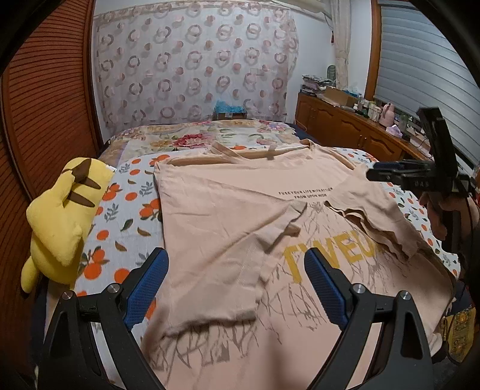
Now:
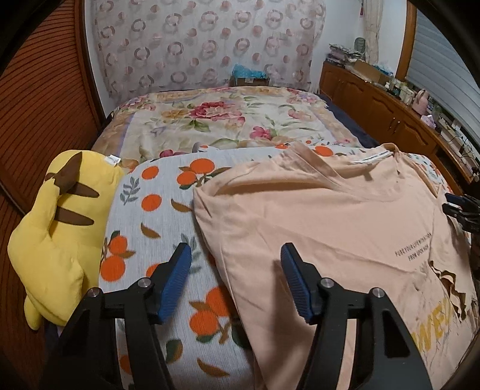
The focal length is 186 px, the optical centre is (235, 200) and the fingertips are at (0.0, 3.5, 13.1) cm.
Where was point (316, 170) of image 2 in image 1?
[222, 153]
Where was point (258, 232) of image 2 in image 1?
[180, 176]
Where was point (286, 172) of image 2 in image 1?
[204, 155]
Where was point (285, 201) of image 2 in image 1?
[201, 168]
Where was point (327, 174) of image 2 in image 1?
[229, 155]
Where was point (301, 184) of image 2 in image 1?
[213, 161]
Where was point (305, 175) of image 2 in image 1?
[214, 155]
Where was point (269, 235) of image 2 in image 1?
[186, 178]
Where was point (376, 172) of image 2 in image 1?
[281, 155]
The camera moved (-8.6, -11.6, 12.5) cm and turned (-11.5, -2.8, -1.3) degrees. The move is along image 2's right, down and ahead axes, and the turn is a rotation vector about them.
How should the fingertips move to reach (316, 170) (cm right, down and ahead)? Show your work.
Match in image 1: (222, 153)
Lens distortion: too large to triangulate
Estimated depth ≈ 17.1 cm
Right of the camera ≈ 8.1 cm
Down from the camera ≈ -3.0 cm
From the fingertips = (right, down, depth) − fingertips = (8.1, -3.0, 17.1) − (0.0, 3.5, 13.1) = (8.1, -6.5, 4.0) cm
Between the fingers? no
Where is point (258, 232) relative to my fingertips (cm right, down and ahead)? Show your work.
Match in image 1: (180, 176)
Lens distortion: small
With the camera's turn undone = (180, 176) rotated by (11.5, 2.8, 1.3) degrees = (188, 136)
Parallax in y = 136 − 232 = -96 px
Pixels from centre = 136 − 200 = -64 px
Depth = (focal length × move down − pixels from centre × move ahead) / parallax = (186 × (-11.6) − (-64) × 12.5) / (-96) = (-2157.6 − (-800)) / (-96) = -1357.6 / (-96) = 14.1 cm
Right of the camera = (x − centre x) × depth / focal length = (258 − 235) × 14.1 / 186 = 1.7 cm
Down from the camera = (y − centre y) × depth / focal length = (232 − 200) × 14.1 / 186 = 2.4 cm
From the fingertips = (right, down, depth) − fingertips = (1.7, 2.4, 14.1) − (0.0, 3.5, 13.1) = (1.7, -1.1, 1.0) cm
Between the fingers? maybe
